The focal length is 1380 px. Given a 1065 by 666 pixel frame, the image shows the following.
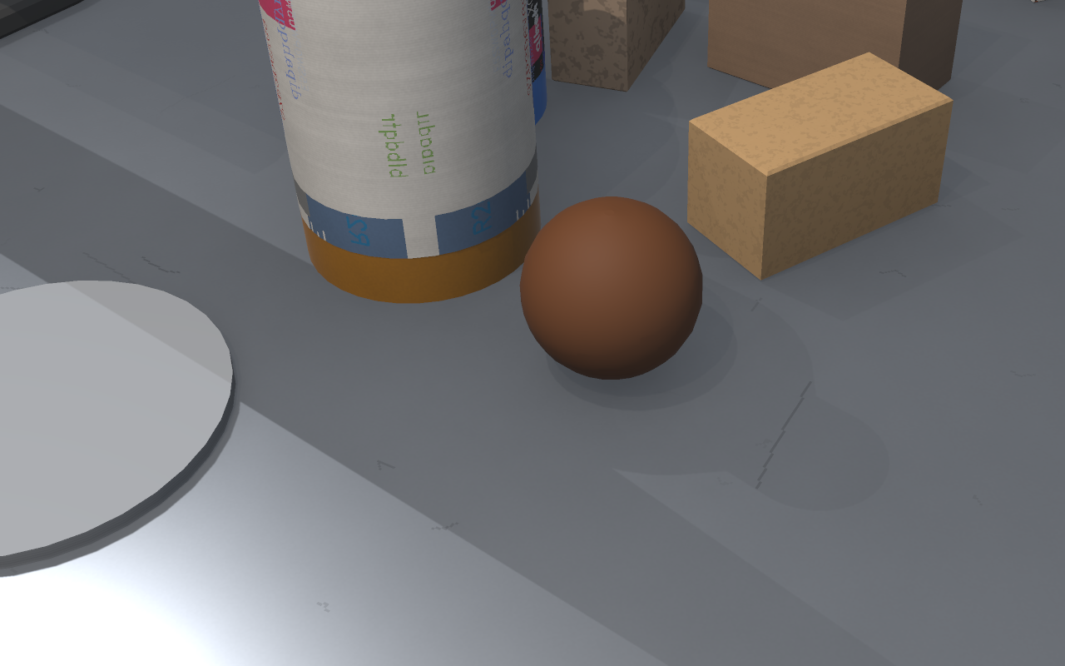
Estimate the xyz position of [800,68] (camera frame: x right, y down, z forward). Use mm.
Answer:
(84, -82, 431)

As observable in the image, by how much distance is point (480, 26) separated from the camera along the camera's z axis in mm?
327

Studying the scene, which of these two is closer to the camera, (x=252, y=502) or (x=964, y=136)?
(x=252, y=502)

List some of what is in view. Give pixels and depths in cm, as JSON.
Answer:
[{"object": "box", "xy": [815, 162], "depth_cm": 35.2}]

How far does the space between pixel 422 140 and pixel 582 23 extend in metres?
0.121

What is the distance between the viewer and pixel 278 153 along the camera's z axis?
0.431 meters

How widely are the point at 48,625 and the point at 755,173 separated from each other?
197 millimetres

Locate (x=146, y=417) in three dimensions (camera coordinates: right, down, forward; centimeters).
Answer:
(-9.3, 2.0, 33.3)

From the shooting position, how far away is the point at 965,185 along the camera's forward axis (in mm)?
396

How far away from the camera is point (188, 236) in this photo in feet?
1.308

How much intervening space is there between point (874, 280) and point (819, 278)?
1.4 centimetres

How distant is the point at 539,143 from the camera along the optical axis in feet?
1.400

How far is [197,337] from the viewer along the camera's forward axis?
14.01 inches

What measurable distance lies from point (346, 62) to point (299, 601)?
12.4 centimetres

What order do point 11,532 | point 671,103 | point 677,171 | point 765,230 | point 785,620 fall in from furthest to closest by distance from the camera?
point 671,103
point 677,171
point 765,230
point 11,532
point 785,620

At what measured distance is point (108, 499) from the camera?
31.3 centimetres

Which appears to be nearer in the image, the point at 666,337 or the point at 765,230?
the point at 666,337

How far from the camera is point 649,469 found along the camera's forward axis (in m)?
0.316
